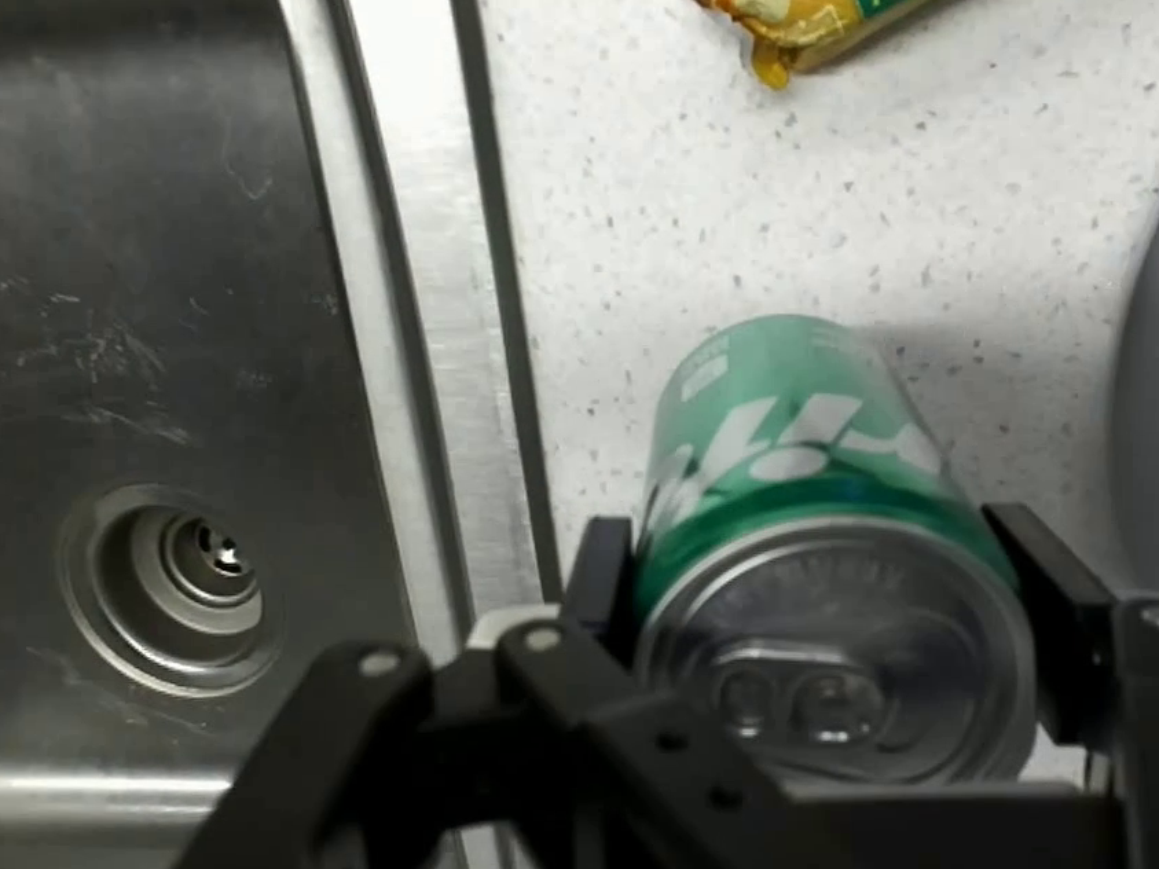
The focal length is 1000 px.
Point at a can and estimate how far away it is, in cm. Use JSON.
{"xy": [826, 602], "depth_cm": 13.4}
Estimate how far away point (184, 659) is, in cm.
51.6
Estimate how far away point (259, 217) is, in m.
0.406
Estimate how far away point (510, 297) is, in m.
0.271
